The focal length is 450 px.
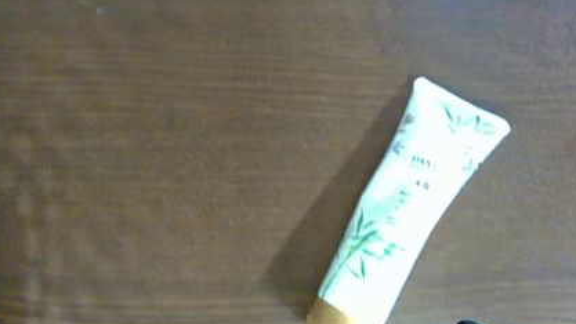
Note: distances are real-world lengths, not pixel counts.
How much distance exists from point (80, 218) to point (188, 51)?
0.517 feet

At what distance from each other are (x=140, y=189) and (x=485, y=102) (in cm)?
28.5

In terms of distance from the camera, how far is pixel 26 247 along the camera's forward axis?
32.5 centimetres

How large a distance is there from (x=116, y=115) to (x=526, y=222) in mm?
338

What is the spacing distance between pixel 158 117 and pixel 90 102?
0.181 ft

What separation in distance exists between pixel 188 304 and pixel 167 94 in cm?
16.6

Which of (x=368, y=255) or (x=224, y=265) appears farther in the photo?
(x=224, y=265)

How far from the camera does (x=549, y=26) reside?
1.307 ft

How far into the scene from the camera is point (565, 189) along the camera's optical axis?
1.270 feet

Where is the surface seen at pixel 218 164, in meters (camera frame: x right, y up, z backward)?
(-0.055, -0.002, -0.351)

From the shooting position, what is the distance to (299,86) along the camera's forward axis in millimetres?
366

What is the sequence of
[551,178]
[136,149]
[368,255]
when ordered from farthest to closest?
[551,178] → [136,149] → [368,255]

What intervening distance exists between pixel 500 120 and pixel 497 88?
0.034 metres

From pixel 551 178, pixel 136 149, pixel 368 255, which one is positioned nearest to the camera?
pixel 368 255

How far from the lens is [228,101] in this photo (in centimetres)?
35.7

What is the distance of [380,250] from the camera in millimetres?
322

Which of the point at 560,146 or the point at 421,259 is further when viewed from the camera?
the point at 560,146

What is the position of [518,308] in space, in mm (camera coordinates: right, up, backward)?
(181, -117, -373)

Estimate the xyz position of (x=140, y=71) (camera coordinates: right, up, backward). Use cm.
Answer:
(-11.8, 7.3, -35.0)

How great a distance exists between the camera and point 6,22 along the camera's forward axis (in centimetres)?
33.9

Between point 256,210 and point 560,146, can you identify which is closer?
point 256,210

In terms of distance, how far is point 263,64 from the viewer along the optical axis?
364 mm

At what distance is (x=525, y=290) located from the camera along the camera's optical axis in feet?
1.229
